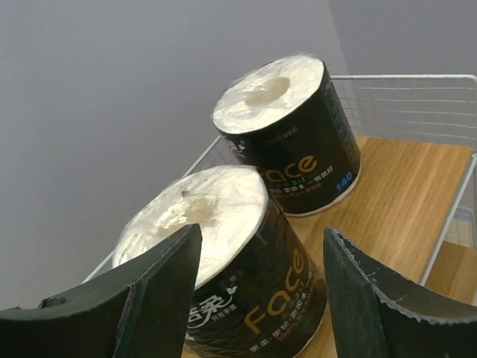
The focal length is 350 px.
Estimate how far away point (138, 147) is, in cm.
35.5
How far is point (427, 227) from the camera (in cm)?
25.3
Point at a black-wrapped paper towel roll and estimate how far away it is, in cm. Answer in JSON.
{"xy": [257, 307], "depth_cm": 18.5}
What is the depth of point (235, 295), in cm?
17.4
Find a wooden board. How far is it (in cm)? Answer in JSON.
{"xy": [454, 278], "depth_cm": 37.7}
